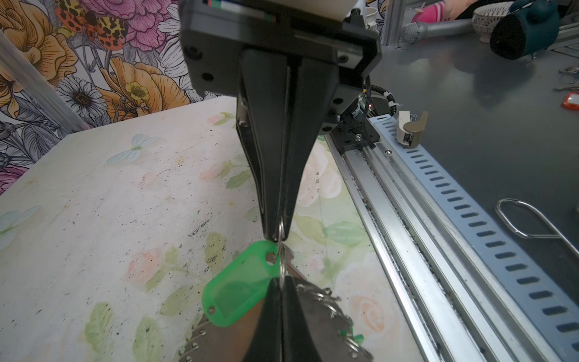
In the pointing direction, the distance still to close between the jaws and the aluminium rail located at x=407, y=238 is 0.108 m.
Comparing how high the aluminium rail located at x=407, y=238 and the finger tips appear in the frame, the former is higher.
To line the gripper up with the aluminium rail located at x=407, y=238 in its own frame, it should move 0.142 m to the right and 0.073 m down.
